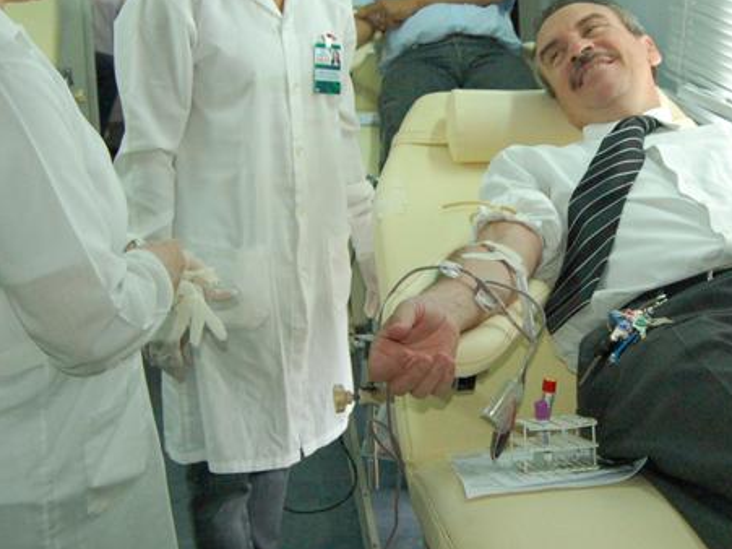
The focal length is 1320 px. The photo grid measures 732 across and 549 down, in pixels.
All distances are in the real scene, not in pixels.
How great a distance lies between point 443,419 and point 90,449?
60 cm

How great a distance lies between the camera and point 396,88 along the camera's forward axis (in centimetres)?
391

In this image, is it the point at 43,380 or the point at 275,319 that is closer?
the point at 43,380

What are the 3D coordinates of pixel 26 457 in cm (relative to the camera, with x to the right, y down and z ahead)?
(-39, 21, 159)

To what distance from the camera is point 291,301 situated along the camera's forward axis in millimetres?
2281

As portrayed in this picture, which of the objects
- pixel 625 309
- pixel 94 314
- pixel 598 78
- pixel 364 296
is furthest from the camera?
pixel 364 296

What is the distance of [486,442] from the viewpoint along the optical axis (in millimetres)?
2019

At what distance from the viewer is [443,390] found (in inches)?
72.3

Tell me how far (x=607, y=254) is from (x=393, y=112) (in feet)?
6.04

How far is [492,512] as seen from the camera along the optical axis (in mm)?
1684

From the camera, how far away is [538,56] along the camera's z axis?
102 inches

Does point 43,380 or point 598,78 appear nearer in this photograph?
point 43,380

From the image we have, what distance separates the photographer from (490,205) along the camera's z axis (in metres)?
2.18

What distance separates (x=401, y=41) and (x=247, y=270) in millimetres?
1980

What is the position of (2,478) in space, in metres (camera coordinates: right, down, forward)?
(-0.41, 0.23, 1.58)

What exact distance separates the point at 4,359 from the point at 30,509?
7.4 inches

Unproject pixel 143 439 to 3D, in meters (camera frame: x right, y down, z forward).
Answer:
(-0.28, 0.21, 1.71)

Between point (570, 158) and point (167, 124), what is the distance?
0.70 m

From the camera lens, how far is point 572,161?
2.32 meters

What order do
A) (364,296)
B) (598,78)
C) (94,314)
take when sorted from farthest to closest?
1. (364,296)
2. (598,78)
3. (94,314)

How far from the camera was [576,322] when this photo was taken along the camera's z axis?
211cm

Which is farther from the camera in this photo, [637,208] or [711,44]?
[711,44]

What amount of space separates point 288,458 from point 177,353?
0.93 ft
